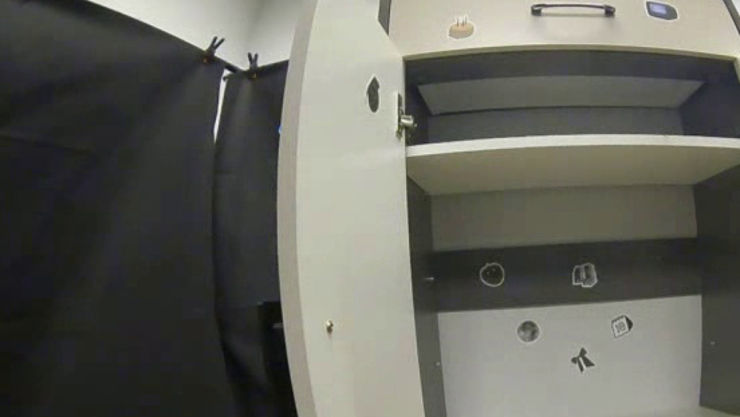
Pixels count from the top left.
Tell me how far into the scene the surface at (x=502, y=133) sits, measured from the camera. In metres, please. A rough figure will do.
The depth is 0.71m.
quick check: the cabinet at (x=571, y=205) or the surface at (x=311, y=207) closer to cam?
I'd say the surface at (x=311, y=207).
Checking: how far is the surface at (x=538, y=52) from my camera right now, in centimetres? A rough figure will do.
48cm.
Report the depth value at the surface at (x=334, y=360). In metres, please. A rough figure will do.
0.26m from the camera.
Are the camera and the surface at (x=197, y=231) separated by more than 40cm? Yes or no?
Yes.
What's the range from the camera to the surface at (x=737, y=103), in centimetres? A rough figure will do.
Roughly 40cm from the viewpoint.
